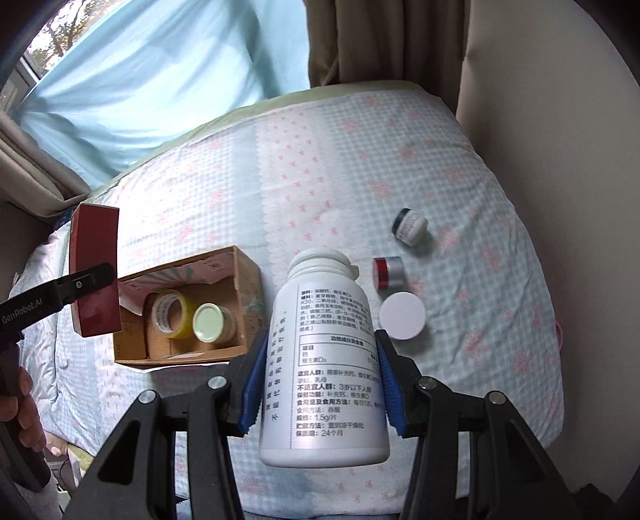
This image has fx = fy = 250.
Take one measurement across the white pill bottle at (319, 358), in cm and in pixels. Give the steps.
True size ≈ 4.3 cm
Edge pixels: (266, 361), (378, 355)
Size in the image = √((378 − 266)² + (361 − 355)²) = 112 px
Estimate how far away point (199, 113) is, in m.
0.768
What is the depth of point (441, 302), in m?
0.372
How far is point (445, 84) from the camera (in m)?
0.541
